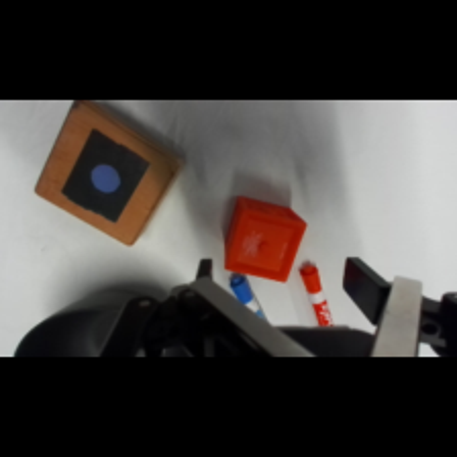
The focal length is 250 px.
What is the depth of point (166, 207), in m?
0.238
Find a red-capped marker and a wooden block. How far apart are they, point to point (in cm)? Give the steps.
Red-capped marker: pixel (311, 274), depth ≈ 24.8 cm
Wooden block: pixel (84, 117), depth ≈ 18.2 cm
Gap in the image plane ≈ 22.8 cm
Depth gap = 24.8 − 18.2 = 6.6 cm
Straight-line distance = √(gap in the image plane² + depth gap²) = √(22.8² + 6.6²) = 23.7 cm
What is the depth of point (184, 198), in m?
0.236
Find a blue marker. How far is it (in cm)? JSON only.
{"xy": [239, 282], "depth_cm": 25.3}
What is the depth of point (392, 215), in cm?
24.3
